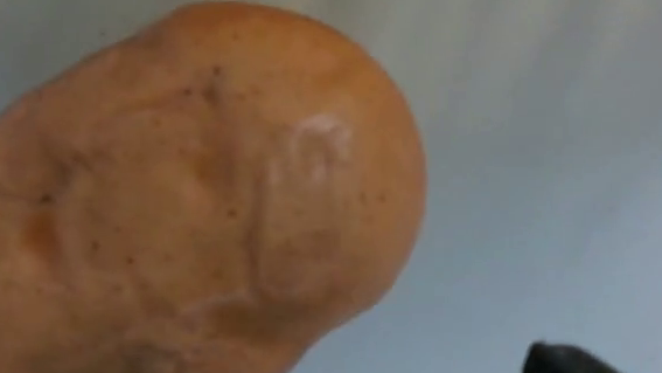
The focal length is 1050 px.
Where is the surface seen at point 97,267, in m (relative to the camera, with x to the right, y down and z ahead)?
(-0.036, 0.012, 0.159)

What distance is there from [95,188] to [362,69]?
4.7 cm

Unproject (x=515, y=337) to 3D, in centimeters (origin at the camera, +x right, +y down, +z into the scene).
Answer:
(3.7, 3.0, 22.2)

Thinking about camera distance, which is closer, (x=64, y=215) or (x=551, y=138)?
(x=64, y=215)

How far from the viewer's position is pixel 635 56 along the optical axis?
8.30 inches

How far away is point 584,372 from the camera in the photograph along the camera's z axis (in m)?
0.11

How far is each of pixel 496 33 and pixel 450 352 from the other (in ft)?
0.21

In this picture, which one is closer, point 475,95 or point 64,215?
point 64,215

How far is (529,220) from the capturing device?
21.7 centimetres

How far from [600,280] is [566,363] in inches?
4.37

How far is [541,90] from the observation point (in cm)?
21.1

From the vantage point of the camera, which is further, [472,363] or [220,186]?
[472,363]

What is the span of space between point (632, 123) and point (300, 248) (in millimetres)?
84

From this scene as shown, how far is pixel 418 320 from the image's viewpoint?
22.1 cm

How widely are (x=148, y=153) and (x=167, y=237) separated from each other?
13mm

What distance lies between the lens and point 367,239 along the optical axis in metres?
0.17

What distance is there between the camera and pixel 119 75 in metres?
0.16

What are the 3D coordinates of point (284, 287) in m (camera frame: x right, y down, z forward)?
(-0.007, 0.015, 0.162)

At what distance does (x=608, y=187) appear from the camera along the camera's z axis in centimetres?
21.6

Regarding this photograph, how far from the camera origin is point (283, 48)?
0.539 feet

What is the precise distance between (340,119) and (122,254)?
0.129ft
